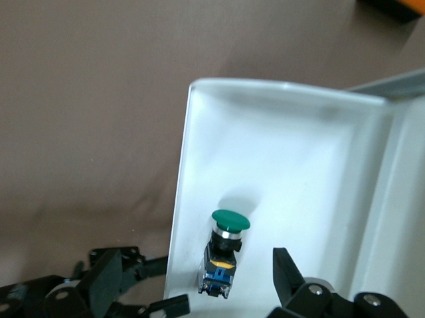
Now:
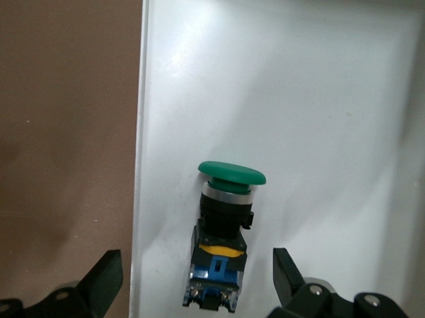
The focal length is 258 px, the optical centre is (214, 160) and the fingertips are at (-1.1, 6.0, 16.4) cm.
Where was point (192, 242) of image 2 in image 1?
[205, 257]
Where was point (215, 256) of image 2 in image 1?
[218, 267]
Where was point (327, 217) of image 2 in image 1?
[287, 245]
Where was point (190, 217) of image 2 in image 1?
[204, 240]
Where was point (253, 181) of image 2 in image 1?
[243, 225]
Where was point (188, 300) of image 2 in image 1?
[202, 290]
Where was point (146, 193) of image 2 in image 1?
[179, 226]
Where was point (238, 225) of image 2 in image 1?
[232, 250]
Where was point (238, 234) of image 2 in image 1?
[232, 255]
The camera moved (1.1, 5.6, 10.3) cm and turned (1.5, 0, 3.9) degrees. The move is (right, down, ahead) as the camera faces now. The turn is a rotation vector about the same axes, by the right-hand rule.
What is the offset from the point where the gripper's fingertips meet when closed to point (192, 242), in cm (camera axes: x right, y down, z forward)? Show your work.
Same point in image 1: (205, 257)
Lens distortion: small, but the parallax is too slight for a reliable depth
Depth ≈ 16.6 cm
Right of the camera = (x - centre x) * depth / focal length = (192 - 214) * 16.6 / 258 = -1.4 cm
Down from the camera = (y - centre y) * depth / focal length = (242 - 160) * 16.6 / 258 = 5.3 cm
From the fingertips = (right, down, depth) - fingertips = (-1.4, 5.3, 16.6) - (-1.1, 6.0, 16.4) = (-0.3, -0.7, 0.2) cm
If I closed now, would that point be between the fingertips? yes
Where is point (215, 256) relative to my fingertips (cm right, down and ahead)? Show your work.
Same point in image 1: (218, 267)
Lens distortion: small
Without the rotation = (218, 267) rotated by (-1.5, 0, -3.9) degrees = (226, 274)
Disparity in y = 274 - 256 = 18 px
Pixels from centre = 274 - 160 = 114 px
Depth = (focal length * move down - pixels from centre * move ahead) / disparity = (258 * 5.6 - 114 * 10.3) / 18 = (1444.8 - 1174.2) / 18 = 270.6 / 18 = 15.0 cm
Right of the camera = (x - centre x) * depth / focal length = (215 - 214) * 15.0 / 258 = 0.1 cm
Down from the camera = (y - centre y) * depth / focal length = (256 - 160) * 15.0 / 258 = 5.6 cm
From the fingertips = (right, down, depth) - fingertips = (0.1, 5.6, 15.0) - (-1.1, 6.0, 16.4) = (1.2, -0.4, -1.4) cm
If I closed now, would that point be between the fingertips? yes
